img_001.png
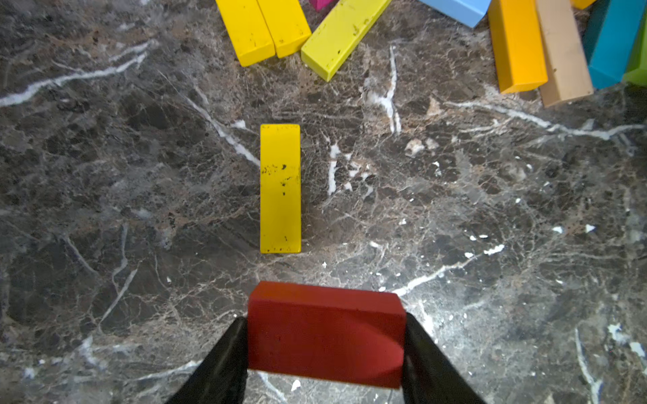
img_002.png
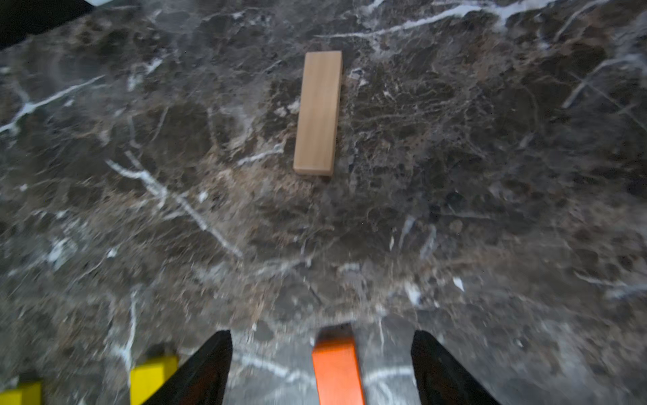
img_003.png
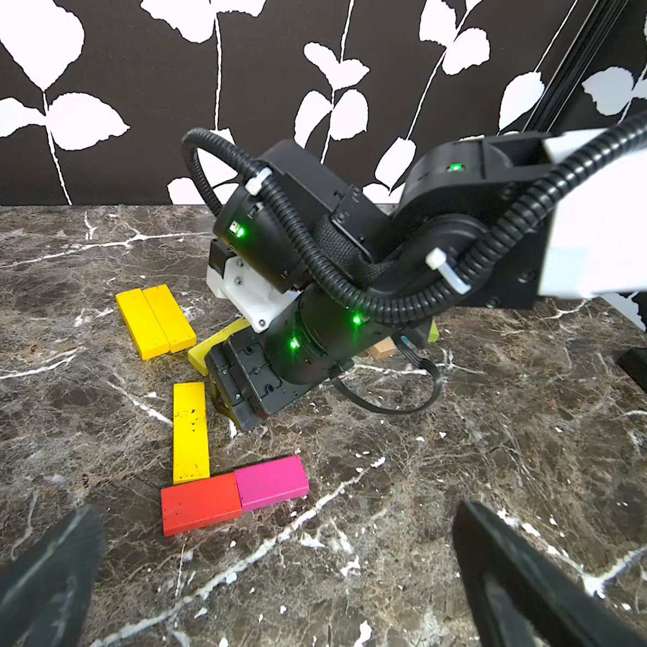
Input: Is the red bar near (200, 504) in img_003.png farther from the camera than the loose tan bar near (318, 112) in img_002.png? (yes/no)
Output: Yes
